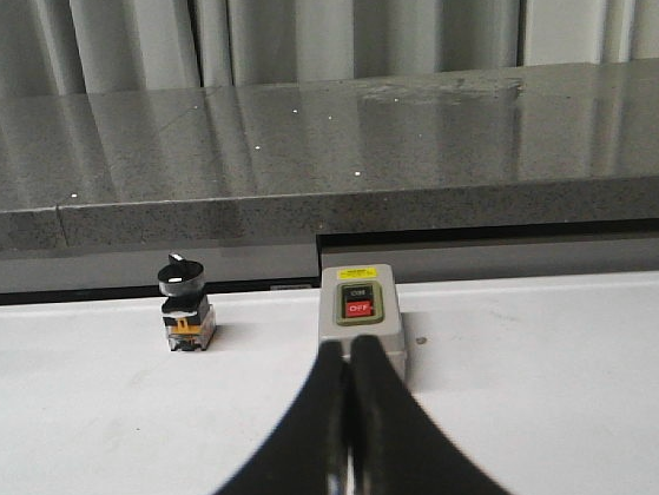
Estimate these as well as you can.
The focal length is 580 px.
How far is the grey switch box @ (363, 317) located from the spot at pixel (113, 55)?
919 mm or so.
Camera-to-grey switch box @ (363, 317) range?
About 401 mm.
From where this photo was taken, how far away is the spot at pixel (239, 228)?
Roughly 521 mm from the viewpoint.
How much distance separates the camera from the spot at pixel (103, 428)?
397 mm from the camera.
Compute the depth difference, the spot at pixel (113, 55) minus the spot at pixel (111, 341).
609 mm farther.
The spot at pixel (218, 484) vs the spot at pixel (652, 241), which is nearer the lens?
The spot at pixel (218, 484), I think.
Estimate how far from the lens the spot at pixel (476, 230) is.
It's 535 mm away.
